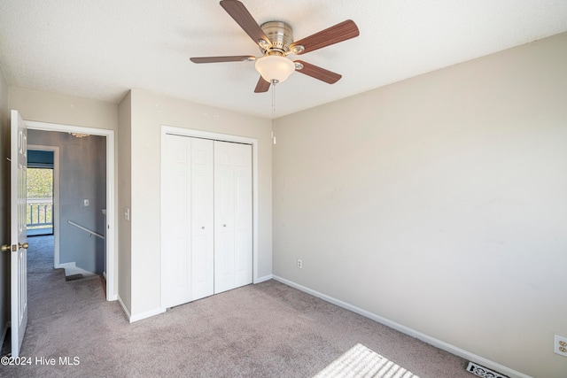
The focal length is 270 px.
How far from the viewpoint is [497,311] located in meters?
2.04

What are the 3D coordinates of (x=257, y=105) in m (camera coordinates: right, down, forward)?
(-0.32, -1.03, 3.35)

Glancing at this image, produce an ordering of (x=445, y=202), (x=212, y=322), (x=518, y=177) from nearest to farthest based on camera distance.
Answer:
(x=518, y=177) → (x=445, y=202) → (x=212, y=322)

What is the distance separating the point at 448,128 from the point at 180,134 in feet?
8.93

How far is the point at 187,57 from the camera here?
2.13 metres

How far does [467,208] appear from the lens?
2184mm

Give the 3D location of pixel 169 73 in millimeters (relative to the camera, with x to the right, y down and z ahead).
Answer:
(-1004, -1024, 2400)

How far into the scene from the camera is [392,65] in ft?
7.39

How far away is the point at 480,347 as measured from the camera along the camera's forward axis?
6.93 ft

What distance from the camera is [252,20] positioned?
130 cm

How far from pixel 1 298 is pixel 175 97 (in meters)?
2.40

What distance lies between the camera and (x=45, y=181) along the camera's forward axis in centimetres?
765

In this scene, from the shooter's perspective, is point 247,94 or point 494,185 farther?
point 247,94

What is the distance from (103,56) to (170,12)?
0.90 m

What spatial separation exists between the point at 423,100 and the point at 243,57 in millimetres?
1689

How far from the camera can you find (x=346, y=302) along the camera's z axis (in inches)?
121

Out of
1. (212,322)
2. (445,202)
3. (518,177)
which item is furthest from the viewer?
(212,322)

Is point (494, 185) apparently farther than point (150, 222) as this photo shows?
No

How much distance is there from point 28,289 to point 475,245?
16.6 feet

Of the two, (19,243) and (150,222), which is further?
(150,222)

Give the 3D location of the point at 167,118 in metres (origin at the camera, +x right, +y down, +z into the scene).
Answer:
(-1.28, -0.79, 3.02)

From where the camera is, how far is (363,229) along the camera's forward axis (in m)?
2.89

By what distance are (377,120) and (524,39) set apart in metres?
1.18
